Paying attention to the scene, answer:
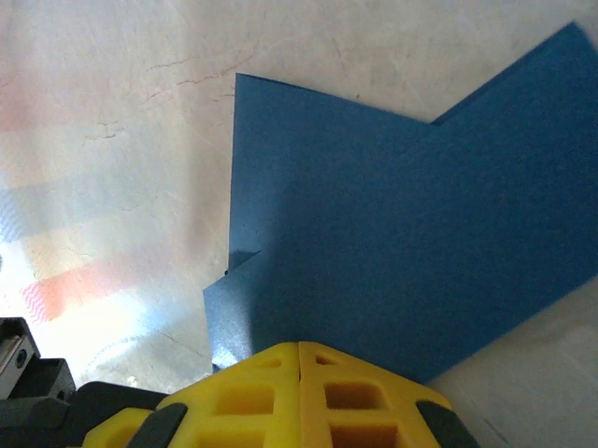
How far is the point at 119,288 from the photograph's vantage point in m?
0.17

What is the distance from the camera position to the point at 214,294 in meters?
0.11

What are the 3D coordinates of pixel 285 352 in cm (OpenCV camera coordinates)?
(-0.2, 2.9, 8.4)

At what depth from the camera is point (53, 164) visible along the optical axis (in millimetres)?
178

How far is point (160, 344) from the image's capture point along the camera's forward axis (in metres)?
0.16

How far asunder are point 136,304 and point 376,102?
0.14 m

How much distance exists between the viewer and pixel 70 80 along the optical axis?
136mm

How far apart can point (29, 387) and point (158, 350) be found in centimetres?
4.8

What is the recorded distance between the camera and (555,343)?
0.05 metres

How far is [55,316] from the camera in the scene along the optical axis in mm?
284

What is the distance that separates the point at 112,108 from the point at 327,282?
96 millimetres

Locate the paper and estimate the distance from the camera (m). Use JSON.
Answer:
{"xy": [392, 234], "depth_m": 0.063}

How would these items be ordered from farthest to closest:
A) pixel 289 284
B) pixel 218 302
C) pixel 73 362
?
pixel 73 362
pixel 218 302
pixel 289 284

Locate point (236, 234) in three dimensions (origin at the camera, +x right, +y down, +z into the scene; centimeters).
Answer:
(-1.5, 0.2, 9.3)

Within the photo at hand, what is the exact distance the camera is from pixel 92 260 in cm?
18.3

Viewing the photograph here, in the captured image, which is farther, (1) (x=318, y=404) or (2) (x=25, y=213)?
(2) (x=25, y=213)

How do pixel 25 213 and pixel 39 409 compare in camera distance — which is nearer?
pixel 39 409

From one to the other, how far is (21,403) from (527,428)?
0.12m
